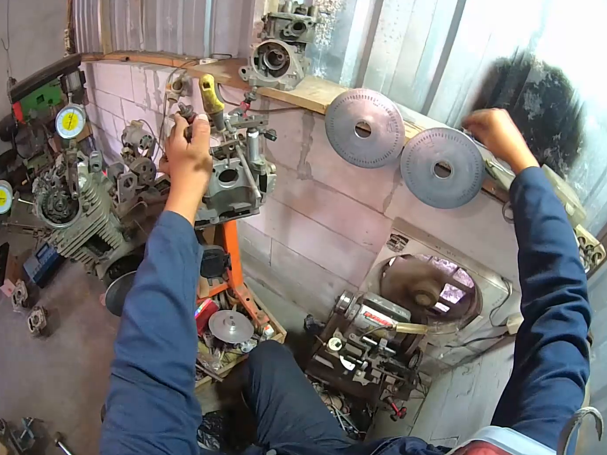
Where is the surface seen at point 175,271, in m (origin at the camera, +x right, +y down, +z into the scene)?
(-0.149, 0.052, 0.287)

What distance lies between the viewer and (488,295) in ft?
1.956

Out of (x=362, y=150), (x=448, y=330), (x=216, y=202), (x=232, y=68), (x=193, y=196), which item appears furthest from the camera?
(x=448, y=330)

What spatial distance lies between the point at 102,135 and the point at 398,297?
2385 mm

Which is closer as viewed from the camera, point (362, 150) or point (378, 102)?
point (378, 102)

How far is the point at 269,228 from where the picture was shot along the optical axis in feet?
3.415

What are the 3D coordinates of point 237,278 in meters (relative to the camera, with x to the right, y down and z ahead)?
(-0.215, 0.167, 0.849)

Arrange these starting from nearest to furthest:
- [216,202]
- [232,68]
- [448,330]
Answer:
[216,202] → [232,68] → [448,330]

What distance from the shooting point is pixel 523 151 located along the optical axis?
0.324 meters

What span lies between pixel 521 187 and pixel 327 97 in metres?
0.433

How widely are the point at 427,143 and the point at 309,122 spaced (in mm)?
324

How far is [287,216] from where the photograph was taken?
0.938 m

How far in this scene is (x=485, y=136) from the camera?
1.288ft

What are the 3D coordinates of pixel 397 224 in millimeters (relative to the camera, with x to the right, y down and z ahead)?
(242, -9, 671)

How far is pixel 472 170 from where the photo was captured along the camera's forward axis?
1.381ft

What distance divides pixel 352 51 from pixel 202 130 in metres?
0.504

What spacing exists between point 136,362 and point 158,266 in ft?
0.374

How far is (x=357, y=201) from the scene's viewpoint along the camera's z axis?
2.411ft

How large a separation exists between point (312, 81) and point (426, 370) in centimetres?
129.3

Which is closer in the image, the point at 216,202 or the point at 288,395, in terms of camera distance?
the point at 216,202

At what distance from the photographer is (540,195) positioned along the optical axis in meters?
0.285

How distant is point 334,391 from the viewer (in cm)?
86.2

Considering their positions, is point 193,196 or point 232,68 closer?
point 193,196
